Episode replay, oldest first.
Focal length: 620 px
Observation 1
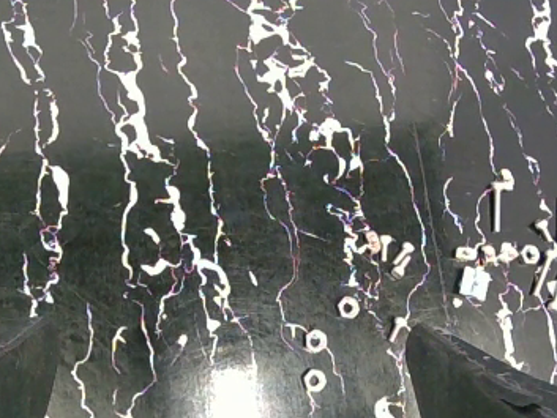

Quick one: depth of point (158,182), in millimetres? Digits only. 391
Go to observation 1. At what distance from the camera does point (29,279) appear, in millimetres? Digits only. 356
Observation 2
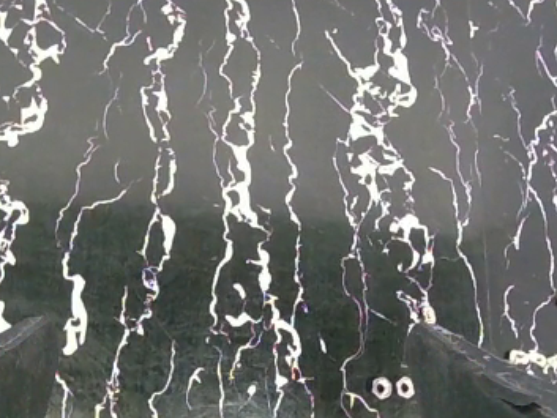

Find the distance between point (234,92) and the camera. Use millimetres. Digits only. 473
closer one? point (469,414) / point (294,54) point (469,414)
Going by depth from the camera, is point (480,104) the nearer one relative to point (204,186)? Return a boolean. false
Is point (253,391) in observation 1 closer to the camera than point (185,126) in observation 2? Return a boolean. true
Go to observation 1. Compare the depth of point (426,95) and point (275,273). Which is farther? point (426,95)
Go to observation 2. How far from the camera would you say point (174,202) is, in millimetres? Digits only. 432
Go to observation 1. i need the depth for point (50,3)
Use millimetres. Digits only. 401
